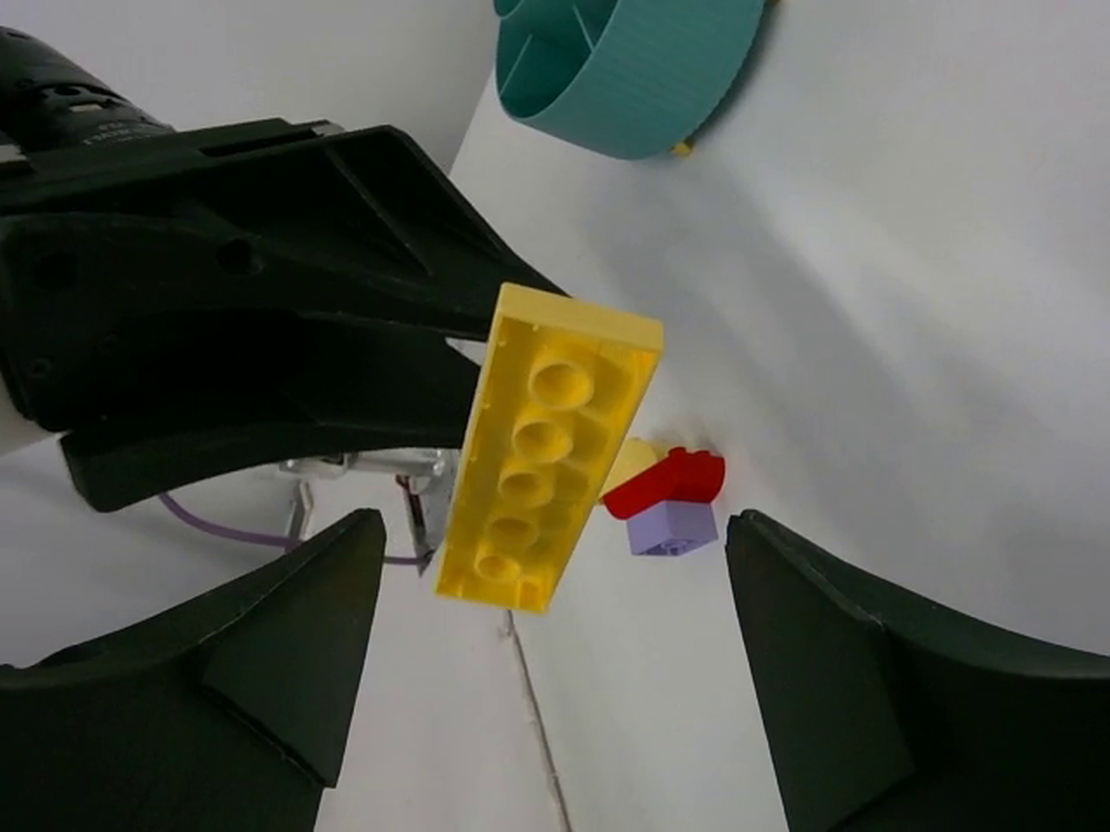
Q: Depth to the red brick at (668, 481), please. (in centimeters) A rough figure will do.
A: 33 cm
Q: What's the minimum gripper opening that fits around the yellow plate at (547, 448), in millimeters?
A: 32 mm
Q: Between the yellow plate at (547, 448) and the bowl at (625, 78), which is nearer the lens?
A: the yellow plate
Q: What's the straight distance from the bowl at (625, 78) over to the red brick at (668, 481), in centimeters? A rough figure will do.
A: 20 cm
